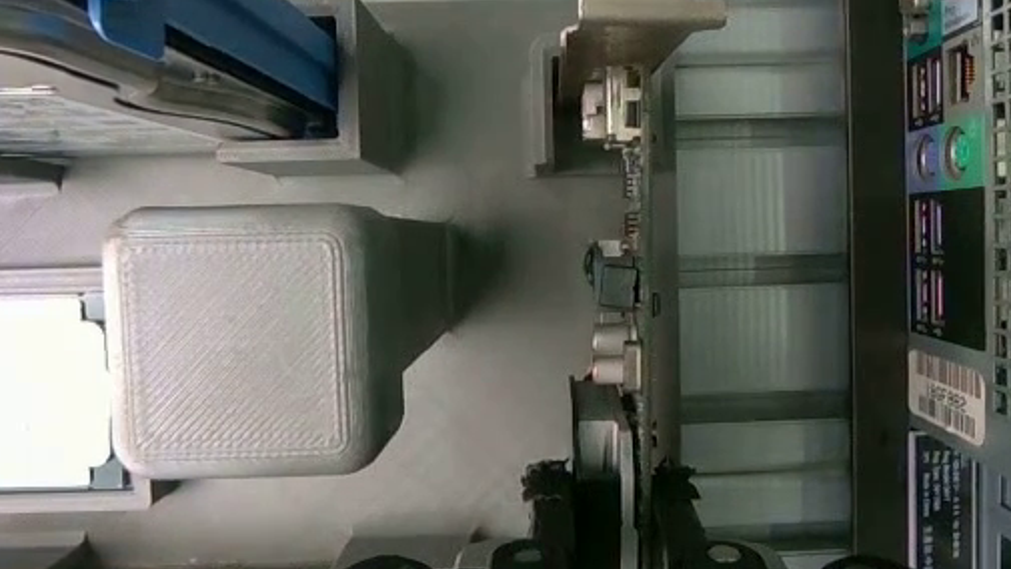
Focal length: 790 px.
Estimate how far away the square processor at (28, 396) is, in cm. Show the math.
Actual size ≈ 5.2 cm
Endpoints: (23, 296), (34, 490)
Size in the image = √((34 - 23)² + (490 - 296)²) = 194 px
Distance from the camera = focal length × actual size / size in the image = 790 × 5.2 / 194 = 21.2 cm
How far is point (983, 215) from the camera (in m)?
0.174
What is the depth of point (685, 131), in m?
0.224
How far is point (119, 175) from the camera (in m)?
0.216
